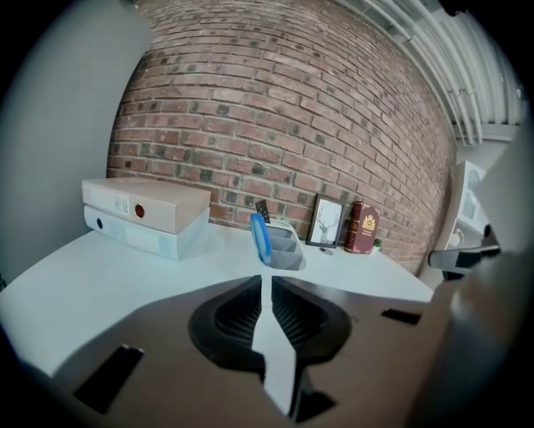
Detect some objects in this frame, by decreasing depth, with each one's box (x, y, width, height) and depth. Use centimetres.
1. dark red book: [345, 202, 35, 52]; 47.6 cm
2. black remote control: [255, 200, 15, 23]; 29.5 cm
3. grey compartment tray: [267, 226, 38, 45]; 21.7 cm

